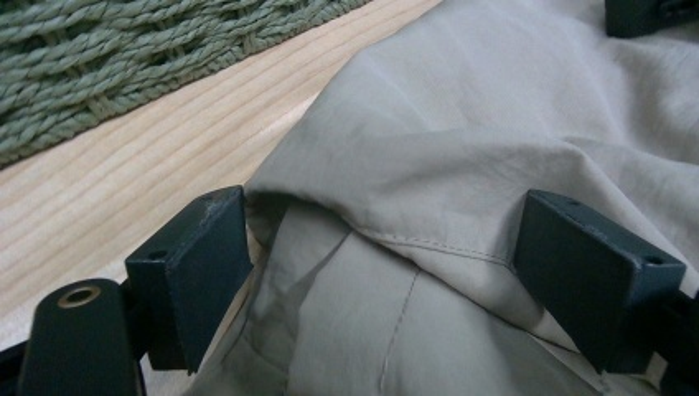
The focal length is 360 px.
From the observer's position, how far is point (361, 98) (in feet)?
0.31

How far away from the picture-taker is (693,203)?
0.269ft

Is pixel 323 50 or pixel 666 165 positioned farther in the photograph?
pixel 323 50

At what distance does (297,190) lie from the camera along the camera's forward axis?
8.2cm

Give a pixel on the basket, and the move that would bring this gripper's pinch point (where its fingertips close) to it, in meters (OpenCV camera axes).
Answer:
(124, 56), offset (-0.077, -0.050, -0.007)

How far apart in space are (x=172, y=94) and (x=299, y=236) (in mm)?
82

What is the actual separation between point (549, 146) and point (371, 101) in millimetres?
44

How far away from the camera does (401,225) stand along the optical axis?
0.08 m

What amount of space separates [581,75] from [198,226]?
150mm

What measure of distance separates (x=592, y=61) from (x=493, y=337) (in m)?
0.14

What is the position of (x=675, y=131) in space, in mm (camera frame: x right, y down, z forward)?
(120, -25, 131)

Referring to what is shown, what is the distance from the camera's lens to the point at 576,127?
0.13m

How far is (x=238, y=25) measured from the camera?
127 millimetres

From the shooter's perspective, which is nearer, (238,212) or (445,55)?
(238,212)

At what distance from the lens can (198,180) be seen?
111 mm

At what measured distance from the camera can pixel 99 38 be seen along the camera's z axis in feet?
0.33

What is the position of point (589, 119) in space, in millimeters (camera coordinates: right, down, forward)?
(88, -29, 130)

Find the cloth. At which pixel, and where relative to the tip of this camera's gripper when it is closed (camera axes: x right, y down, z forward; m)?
(497, 108), offset (0.039, -0.037, 0.005)

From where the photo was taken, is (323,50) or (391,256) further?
(323,50)
